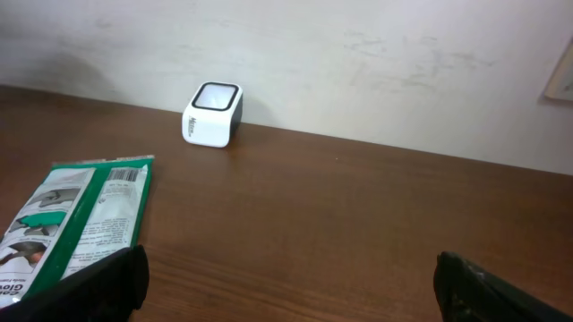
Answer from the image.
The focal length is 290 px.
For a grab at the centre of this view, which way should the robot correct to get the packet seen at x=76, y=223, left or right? left
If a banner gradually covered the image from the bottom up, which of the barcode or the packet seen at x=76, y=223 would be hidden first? the packet
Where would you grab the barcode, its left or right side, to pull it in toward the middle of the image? right
